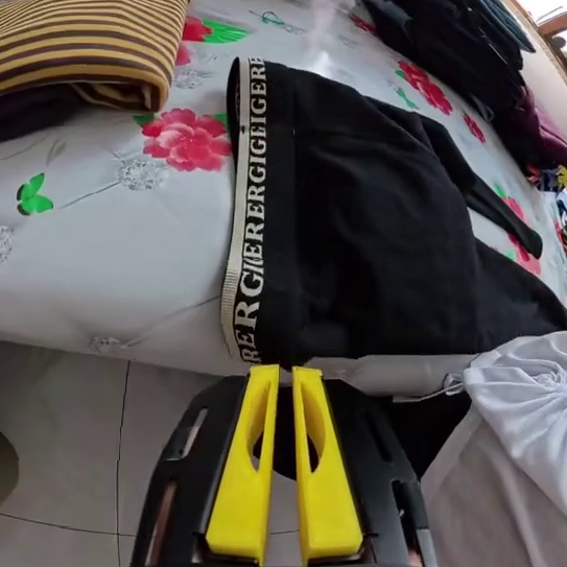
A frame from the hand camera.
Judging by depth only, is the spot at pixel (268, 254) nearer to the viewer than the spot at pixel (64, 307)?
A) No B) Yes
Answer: A
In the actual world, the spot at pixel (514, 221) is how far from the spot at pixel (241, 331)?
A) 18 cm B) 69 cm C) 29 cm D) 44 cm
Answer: B
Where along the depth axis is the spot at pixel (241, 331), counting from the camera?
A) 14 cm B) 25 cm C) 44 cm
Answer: B
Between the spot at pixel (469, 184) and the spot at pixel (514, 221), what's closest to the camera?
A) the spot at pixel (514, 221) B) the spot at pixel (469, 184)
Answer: B
